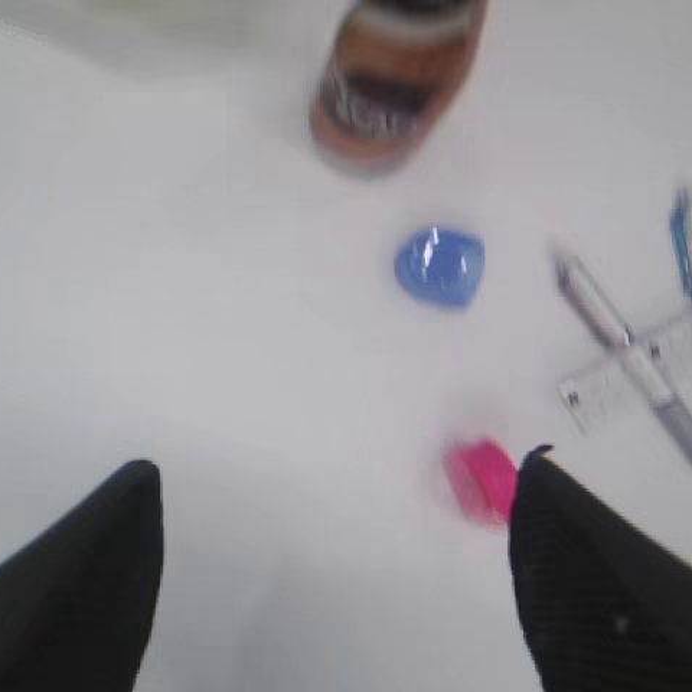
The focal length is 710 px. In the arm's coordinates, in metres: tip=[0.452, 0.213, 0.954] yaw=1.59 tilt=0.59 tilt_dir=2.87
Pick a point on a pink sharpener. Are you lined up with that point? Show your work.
Pink sharpener: pixel (479, 480)
Where the gripper would land: (248, 478)
Error right in the image: about 0.092 m
Error up in the image: about 0.000 m
Image right, in the arm's axes = (cos(yaw), sin(yaw)) = (cos(1.59), sin(1.59)) = (-0.019, 1.000)
Image up, in the arm's axes = (-sin(yaw), cos(yaw)) = (-1.000, -0.019)
Move = error right * image right + error up * image up = 0.092 * (-0.019, 1.000) + 0.000 * (-1.000, -0.019) = (-0.002, 0.092) m
Target = tip + move = (0.452, 0.213) + (-0.002, 0.092) = (0.450, 0.305) m
Length of the move = sqrt((-0.002)^2 + 0.092^2) = 0.092 m
Lined up (within 0.02 m)? 0.092 >= 0.02, so no
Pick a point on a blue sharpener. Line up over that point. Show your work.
Blue sharpener: pixel (440, 267)
Where the gripper would land: (248, 478)
Error right in the image: about 0.085 m
Error up in the image: about 0.095 m
Image right, in the arm's axes = (cos(yaw), sin(yaw)) = (cos(1.59), sin(1.59)) = (-0.019, 1.000)
Image up, in the arm's axes = (-sin(yaw), cos(yaw)) = (-1.000, -0.019)
Move = error right * image right + error up * image up = 0.085 * (-0.019, 1.000) + 0.095 * (-1.000, -0.019) = (-0.097, 0.083) m
Target = tip + move = (0.452, 0.213) + (-0.097, 0.083) = (0.355, 0.296) m
Length of the move = sqrt((-0.097)^2 + 0.083^2) = 0.128 m
Lined up to begin with (within 0.02 m)? 0.128 >= 0.02, so no
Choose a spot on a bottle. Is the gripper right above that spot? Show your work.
Bottle: pixel (391, 81)
Where the gripper would land: (248, 478)
Error right in the image: about 0.043 m
Error up in the image: about 0.147 m
Image right, in the arm's axes = (cos(yaw), sin(yaw)) = (cos(1.59), sin(1.59)) = (-0.019, 1.000)
Image up, in the arm's axes = (-sin(yaw), cos(yaw)) = (-1.000, -0.019)
Move = error right * image right + error up * image up = 0.043 * (-0.019, 1.000) + 0.147 * (-1.000, -0.019) = (-0.148, 0.040) m
Target = tip + move = (0.452, 0.213) + (-0.148, 0.040) = (0.304, 0.253) m
Length of the move = sqrt((-0.148)^2 + 0.040^2) = 0.153 m
Lined up (within 0.02 m)? 0.153 >= 0.02, so no
